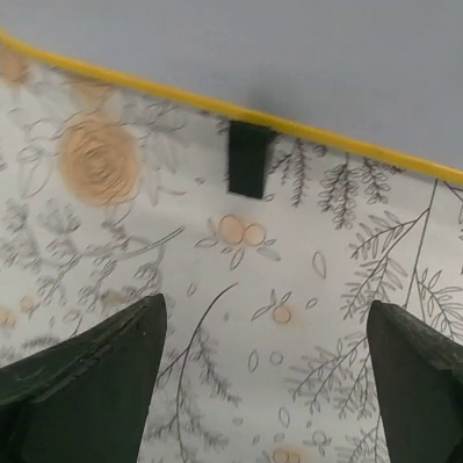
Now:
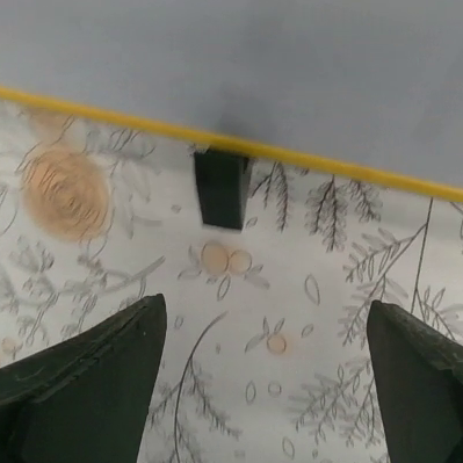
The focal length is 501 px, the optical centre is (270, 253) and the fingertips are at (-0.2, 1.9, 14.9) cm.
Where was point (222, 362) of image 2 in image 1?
[229, 330]
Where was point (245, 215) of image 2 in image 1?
[264, 190]
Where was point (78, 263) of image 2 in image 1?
[102, 228]
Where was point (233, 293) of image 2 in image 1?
[246, 263]
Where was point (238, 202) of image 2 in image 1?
[261, 178]
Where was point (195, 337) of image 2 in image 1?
[206, 304]
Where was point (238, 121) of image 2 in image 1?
[266, 101]
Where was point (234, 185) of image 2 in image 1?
[259, 163]
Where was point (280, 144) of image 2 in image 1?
[304, 120]
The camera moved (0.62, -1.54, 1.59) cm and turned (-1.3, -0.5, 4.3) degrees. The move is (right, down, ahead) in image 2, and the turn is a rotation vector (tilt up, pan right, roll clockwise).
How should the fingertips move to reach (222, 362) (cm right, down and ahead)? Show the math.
Match in image 1: (229, 330)
Lens distortion: small
With the camera's turn undone = (229, 330) rotated by (1.3, 0.5, -4.3) degrees = (239, 321)
Shift in y = 321 - 362 = -41 px
Pixels from centre = 321 - 253 = 68 px
Depth = (focal length · move down - pixels from centre · move ahead) / shift = (501 · (-1.54) - 68 · 1.59) / (-41) = (-771.54 - 108.12) / (-41) = -879.66 / (-41) = 21.5 cm
Right of the camera = (x - centre x) · depth / focal length = (222 - 270) · 21.5 / 501 = -2.1 cm
Down from the camera = (y - centre y) · depth / focal length = (362 - 253) · 21.5 / 501 = 4.7 cm
Offset = (right, down, depth) - fingertips = (-2.1, 4.7, 21.5) - (-0.2, 1.9, 14.9) = (-1.9, 2.8, 6.6) cm
Would closing now pinch that exact spot? no
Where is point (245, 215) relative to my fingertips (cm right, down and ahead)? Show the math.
Match in image 1: (264, 190)
Lens distortion: small
With the camera's turn undone = (264, 190) rotated by (1.3, 0.5, -4.3) degrees = (263, 179)
Shift in y = 179 - 215 = -36 px
Pixels from centre = 179 - 253 = -74 px
Depth = (focal length · move down - pixels from centre · move ahead) / shift = (501 · (-1.54) - (-74) · 1.59) / (-36) = (-771.54 - (-117.66)) / (-36) = -653.88 / (-36) = 18.2 cm
Right of the camera = (x - centre x) · depth / focal length = (245 - 270) · 18.2 / 501 = -0.9 cm
Down from the camera = (y - centre y) · depth / focal length = (215 - 253) · 18.2 / 501 = -1.4 cm
Offset = (right, down, depth) - fingertips = (-0.9, -1.4, 18.2) - (-0.2, 1.9, 14.9) = (-0.7, -3.3, 3.3) cm
Would closing now pinch that exact spot? no
